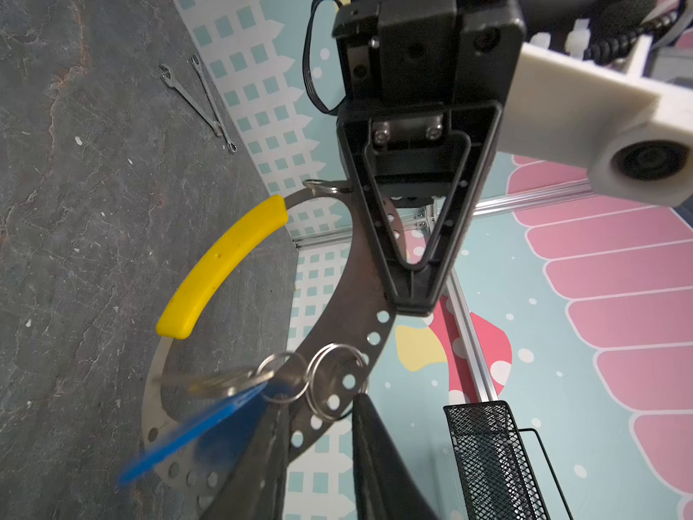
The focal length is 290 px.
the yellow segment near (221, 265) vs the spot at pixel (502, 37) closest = the spot at pixel (502, 37)
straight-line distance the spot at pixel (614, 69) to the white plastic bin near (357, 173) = not in frame
